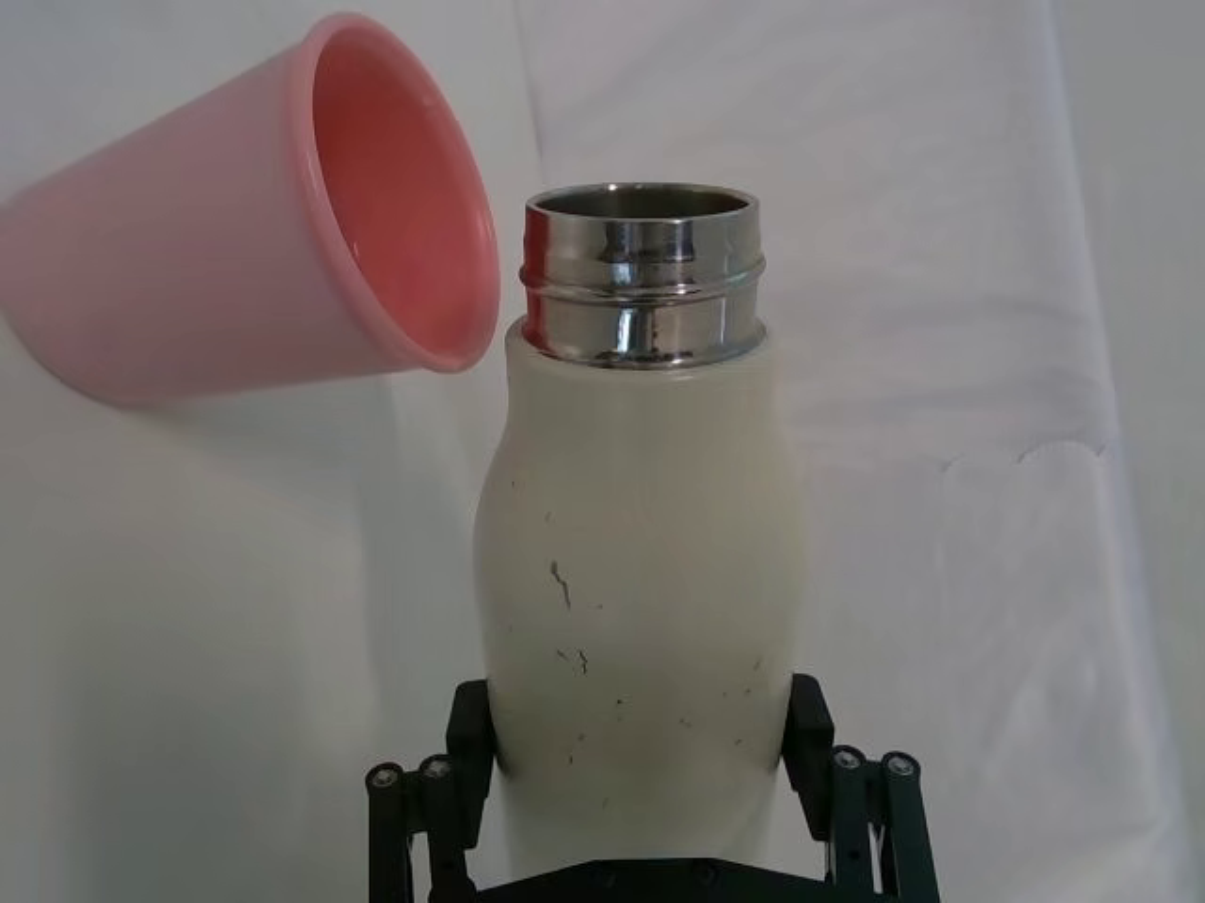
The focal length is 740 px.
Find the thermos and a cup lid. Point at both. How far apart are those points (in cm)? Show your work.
Thermos: pixel (642, 604), depth ≈ 12.2 cm
Cup lid: pixel (245, 247), depth ≈ 12.1 cm
Difference across the image ≈ 8.8 cm
Depth difference = 12.2 - 12.1 = 0.1 cm
Straight-line distance = √(difference across the image² + depth difference²) = √(8.8² + 0.1²) = 8.8 cm
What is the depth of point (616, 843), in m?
0.146
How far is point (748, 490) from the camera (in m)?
0.120
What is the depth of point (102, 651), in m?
0.154
